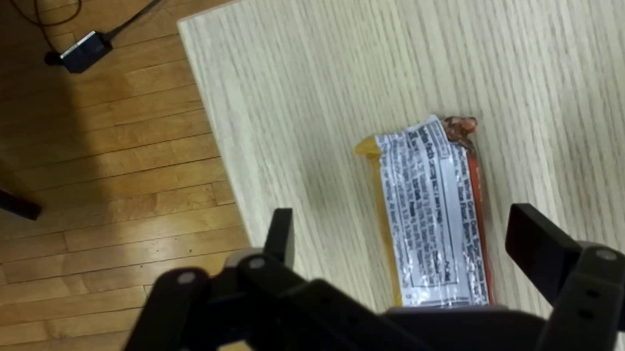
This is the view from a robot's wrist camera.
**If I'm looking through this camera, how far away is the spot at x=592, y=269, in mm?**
99 mm.

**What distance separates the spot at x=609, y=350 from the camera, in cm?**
7.0 cm.

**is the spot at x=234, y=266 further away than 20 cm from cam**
No.

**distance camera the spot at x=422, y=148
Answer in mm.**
154 mm.

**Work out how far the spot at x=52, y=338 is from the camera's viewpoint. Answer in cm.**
111.2 cm.

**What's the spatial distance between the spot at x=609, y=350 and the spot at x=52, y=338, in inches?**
53.4 in.

